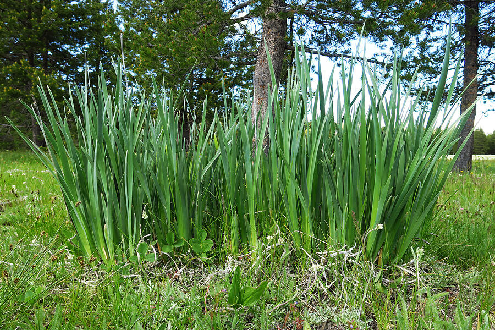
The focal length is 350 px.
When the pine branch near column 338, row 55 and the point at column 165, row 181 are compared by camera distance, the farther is the pine branch near column 338, row 55.
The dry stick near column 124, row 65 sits 76.8 centimetres from the camera.
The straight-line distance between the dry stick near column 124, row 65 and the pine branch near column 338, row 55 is 273.4 centimetres.
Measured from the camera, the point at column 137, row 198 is 76.2 centimetres away.
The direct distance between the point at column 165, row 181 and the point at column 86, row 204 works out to 18.8 centimetres.
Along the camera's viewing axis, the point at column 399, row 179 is 69.5 centimetres out.
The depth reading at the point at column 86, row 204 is 75.8 centimetres.
